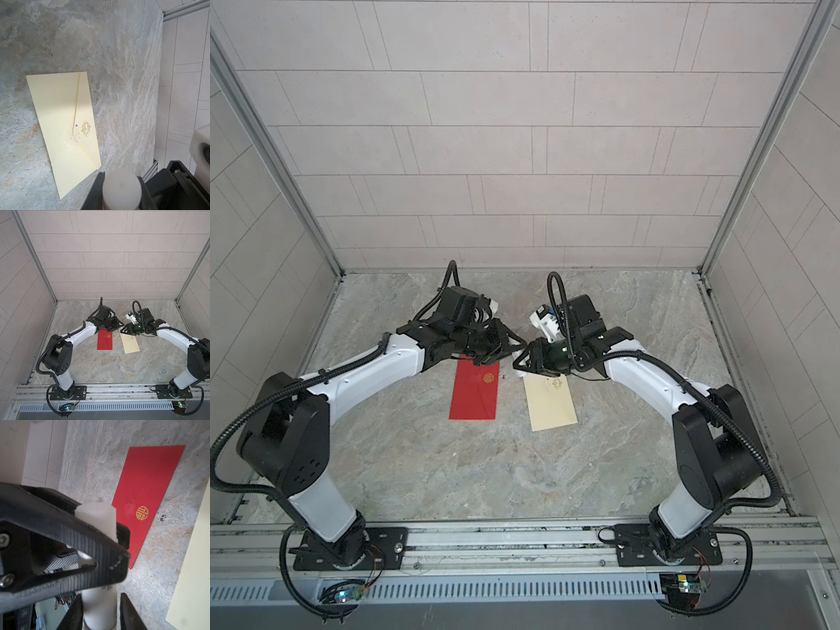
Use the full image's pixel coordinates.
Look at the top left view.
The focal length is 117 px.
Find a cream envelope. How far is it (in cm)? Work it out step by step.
Pixel: (63, 118)
Opposite edges: (56, 73), (85, 178)
Size in the image = √((85 - 56)² + (178 - 73)²) = 109 px
Actual size ≈ 21.9 cm
Distance = focal length · actual size / size in the image = 117 · 21.9 / 109 = 23.5 cm
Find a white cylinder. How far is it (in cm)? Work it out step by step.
Pixel: (121, 189)
Opposite edges: (102, 189), (141, 189)
Size in the image = 141 - 102 = 39 px
Actual size ≈ 2.4 cm
Distance = focal length · actual size / size in the image = 117 · 2.4 / 39 = 7.2 cm
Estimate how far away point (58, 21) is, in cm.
19.5
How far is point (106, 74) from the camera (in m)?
0.30
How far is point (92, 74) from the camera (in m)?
0.26
